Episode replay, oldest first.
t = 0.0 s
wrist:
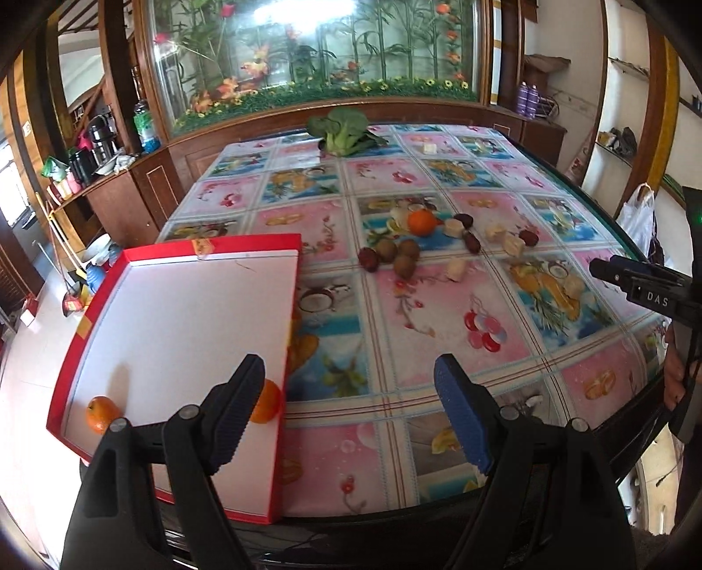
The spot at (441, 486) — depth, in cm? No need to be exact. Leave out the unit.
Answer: 13
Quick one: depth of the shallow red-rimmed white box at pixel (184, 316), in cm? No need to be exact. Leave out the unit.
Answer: 23
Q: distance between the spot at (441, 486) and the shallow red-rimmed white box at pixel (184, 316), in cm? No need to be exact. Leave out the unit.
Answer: 26
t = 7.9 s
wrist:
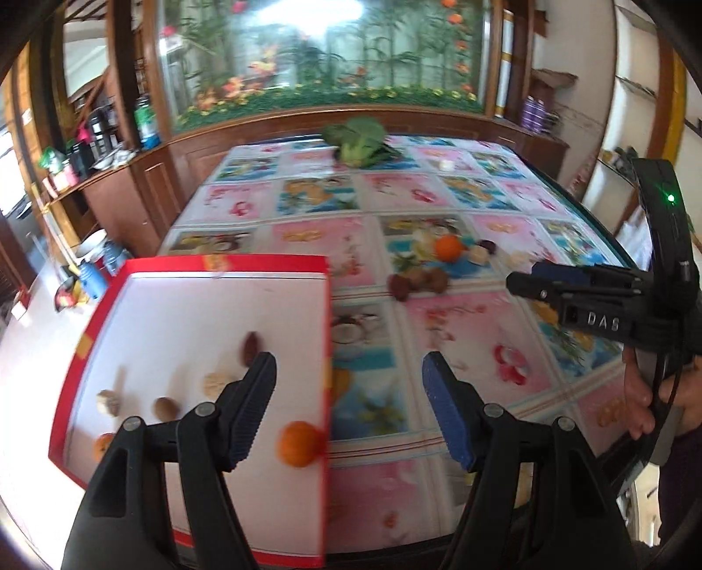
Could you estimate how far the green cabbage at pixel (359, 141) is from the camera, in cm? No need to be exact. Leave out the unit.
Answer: 44
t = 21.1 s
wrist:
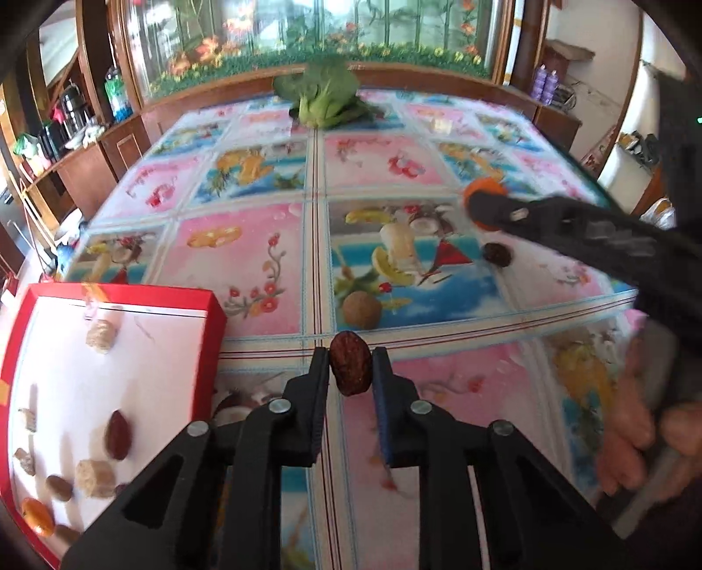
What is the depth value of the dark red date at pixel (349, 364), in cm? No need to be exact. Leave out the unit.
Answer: 11
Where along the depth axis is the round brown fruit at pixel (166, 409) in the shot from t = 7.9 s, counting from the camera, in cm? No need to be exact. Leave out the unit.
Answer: 15
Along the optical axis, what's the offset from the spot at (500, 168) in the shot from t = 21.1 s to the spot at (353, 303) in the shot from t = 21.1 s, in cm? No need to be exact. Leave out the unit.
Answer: -14
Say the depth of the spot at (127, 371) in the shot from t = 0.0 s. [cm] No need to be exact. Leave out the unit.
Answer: 19
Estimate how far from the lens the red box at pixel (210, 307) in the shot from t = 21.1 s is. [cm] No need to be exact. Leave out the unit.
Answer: 14
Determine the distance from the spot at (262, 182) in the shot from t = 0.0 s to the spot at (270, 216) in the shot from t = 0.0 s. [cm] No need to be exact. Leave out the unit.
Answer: 13
